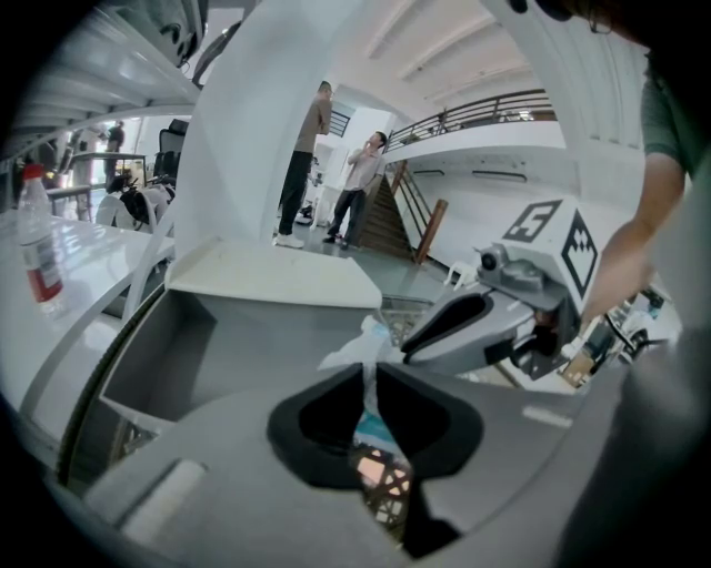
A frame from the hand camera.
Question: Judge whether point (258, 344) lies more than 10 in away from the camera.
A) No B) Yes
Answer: A

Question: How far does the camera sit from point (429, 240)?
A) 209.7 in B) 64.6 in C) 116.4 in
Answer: C

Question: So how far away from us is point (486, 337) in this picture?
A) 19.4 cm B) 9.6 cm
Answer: B

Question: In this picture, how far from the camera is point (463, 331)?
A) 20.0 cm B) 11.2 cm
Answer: B

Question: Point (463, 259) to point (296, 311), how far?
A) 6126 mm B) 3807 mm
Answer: B

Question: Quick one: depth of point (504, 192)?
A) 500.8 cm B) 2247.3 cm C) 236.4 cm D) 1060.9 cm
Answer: C

